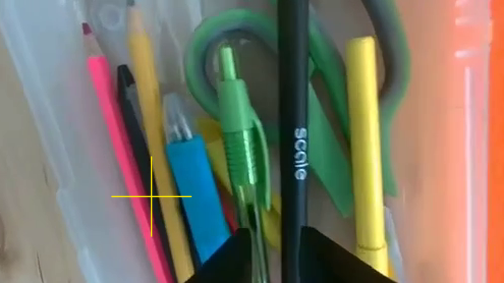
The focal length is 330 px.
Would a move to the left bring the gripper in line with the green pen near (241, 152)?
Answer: yes
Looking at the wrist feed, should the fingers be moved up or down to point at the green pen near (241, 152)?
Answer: Go up.
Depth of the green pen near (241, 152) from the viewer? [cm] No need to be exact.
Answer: Close to 11 cm.
